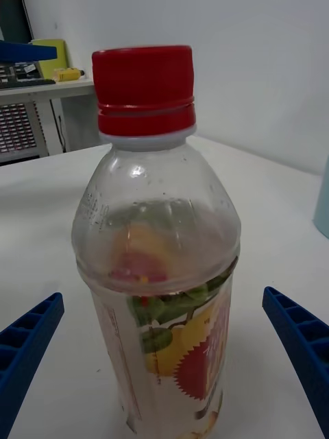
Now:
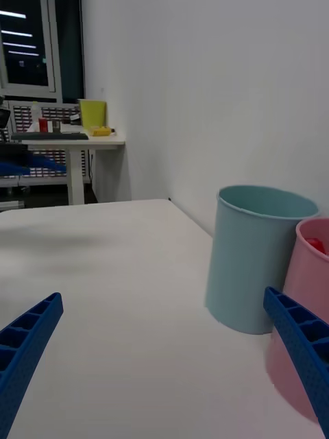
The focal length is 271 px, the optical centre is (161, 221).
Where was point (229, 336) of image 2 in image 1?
out of view
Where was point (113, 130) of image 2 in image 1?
[82, 73]
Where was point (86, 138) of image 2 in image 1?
[53, 82]
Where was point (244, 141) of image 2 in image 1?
out of view
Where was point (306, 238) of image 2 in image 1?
out of view
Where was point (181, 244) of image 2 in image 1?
[231, 171]
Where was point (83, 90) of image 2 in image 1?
[32, 40]
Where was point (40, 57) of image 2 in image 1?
out of view
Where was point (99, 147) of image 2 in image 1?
[71, 92]
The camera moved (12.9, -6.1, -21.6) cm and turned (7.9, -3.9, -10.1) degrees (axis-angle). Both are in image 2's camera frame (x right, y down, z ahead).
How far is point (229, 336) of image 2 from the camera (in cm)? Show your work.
Match in image 1: out of view, so can't triangulate
Estimated depth ≈ 45.6 cm
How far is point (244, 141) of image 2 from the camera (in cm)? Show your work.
Match in image 1: out of view, so can't triangulate
Estimated depth ≈ 64.3 cm
